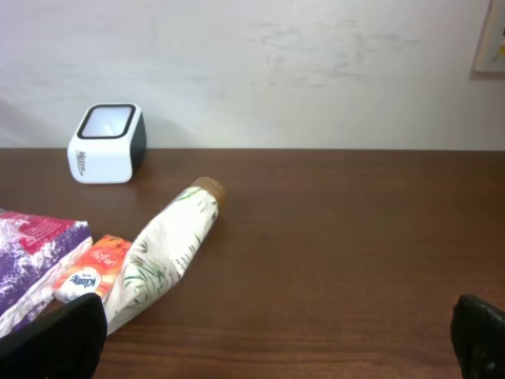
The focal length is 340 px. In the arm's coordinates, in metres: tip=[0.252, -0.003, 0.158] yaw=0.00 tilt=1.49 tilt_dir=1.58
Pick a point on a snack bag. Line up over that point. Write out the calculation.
Snack bag: pixel (88, 278)
Going straight down, the gripper lands: below the picture
Offset right in the picture ≈ -0.167 m
Offset up in the picture ≈ 0.158 m
Picture right, in the arm's axes = (cos(yaw), sin(yaw)) = (cos(0.00), sin(0.00)) = (1.000, 0.000)
Picture up, in the arm's axes = (-sin(yaw), cos(yaw)) = (0.000, 1.000)
Move = offset right × picture right + offset up × picture up = -0.167 × (1.000, 0.000) + 0.158 × (0.000, 1.000) = (-0.167, 0.158) m
Goal = tip + move = (0.252, -0.003) + (-0.167, 0.158) = (0.085, 0.155) m
Length of the move = √((-0.167)² + 0.158²) = 0.230 m
Lined up to begin with (within 0.02 m)? 0.230 ≥ 0.02, so no
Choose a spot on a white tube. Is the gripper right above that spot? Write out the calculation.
White tube: pixel (169, 238)
Going straight down, the gripper lands: below the picture
Offset right in the picture ≈ -0.104 m
Offset up in the picture ≈ 0.202 m
Picture right, in the arm's axes = (cos(yaw), sin(yaw)) = (cos(0.00), sin(0.00)) = (1.000, 0.000)
Picture up, in the arm's axes = (-sin(yaw), cos(yaw)) = (0.000, 1.000)
Move = offset right × picture right + offset up × picture up = -0.104 × (1.000, 0.000) + 0.202 × (0.000, 1.000) = (-0.104, 0.202) m
Goal = tip + move = (0.252, -0.003) + (-0.104, 0.202) = (0.148, 0.199) m
Length of the move = √((-0.104)² + 0.202²) = 0.227 m
Lined up (within 0.02 m)? 0.227 ≥ 0.02, so no
